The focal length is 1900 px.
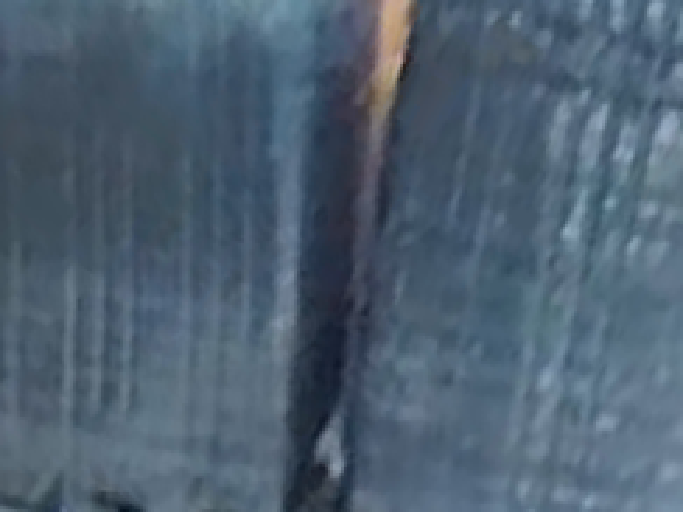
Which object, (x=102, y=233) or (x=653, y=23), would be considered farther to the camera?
(x=102, y=233)

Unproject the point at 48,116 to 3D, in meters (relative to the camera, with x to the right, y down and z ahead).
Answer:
(-0.141, -0.068, 0.913)

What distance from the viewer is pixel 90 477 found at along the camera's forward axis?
1008 mm

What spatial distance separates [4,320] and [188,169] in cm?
14.0

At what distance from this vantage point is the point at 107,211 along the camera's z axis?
0.92 meters

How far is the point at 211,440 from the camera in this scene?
97.0cm

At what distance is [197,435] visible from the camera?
96.7 cm

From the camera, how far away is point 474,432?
91.2cm

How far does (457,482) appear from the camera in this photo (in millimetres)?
927

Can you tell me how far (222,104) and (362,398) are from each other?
0.16m

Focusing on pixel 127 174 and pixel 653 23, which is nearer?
pixel 653 23

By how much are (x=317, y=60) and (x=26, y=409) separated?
27.3cm

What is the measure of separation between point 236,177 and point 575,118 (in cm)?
16.1

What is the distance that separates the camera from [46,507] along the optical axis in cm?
103.3

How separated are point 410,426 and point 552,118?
0.17m

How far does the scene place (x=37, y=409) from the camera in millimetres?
1001

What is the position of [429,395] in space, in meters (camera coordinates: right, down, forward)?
(0.041, 0.066, 0.914)

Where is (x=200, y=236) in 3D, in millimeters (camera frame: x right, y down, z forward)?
(-67, -9, 906)

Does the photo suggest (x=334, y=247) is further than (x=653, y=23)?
Yes

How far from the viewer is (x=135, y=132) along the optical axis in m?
0.91

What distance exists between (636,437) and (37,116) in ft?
1.05
